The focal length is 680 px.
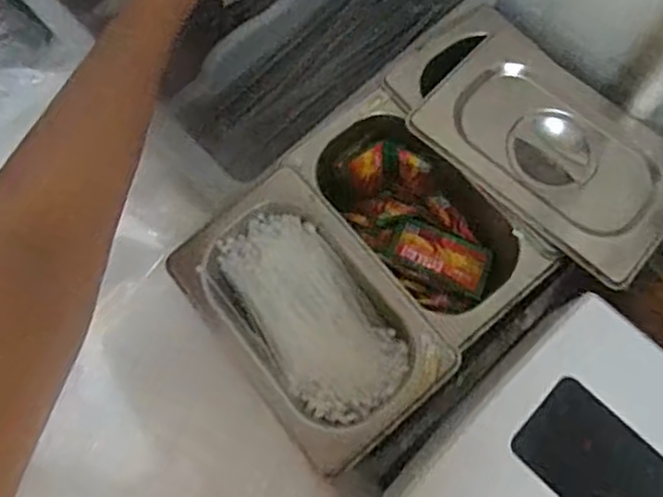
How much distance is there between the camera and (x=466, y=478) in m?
0.355

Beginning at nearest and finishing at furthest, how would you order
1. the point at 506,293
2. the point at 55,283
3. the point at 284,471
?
the point at 55,283 → the point at 506,293 → the point at 284,471

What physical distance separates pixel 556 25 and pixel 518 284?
21.5 centimetres

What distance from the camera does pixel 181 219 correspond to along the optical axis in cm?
52.3

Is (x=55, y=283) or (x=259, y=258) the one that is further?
(x=259, y=258)

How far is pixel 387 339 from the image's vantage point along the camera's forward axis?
45.9 cm

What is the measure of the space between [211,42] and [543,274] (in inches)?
12.38

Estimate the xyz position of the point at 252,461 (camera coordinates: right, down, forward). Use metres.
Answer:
(-0.054, 0.145, 0.498)

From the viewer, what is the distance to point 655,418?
0.354 m

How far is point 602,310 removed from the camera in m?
0.369

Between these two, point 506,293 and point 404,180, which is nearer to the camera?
point 506,293

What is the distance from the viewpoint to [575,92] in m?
0.482

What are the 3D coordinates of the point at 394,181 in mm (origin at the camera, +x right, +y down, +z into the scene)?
(47, -52, 508)

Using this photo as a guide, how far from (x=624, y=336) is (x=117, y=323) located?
338 millimetres

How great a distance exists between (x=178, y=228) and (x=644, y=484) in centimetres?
34.5

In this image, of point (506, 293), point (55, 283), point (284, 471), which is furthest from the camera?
point (284, 471)

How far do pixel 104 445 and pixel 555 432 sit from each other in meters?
0.312

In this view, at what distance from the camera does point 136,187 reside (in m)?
0.503

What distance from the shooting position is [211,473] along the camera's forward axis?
1.644 ft

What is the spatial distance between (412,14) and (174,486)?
1.327 feet

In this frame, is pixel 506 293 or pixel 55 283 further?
pixel 506 293

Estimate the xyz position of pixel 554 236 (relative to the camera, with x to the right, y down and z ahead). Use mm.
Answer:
(146, -9, 447)

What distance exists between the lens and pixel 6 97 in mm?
559
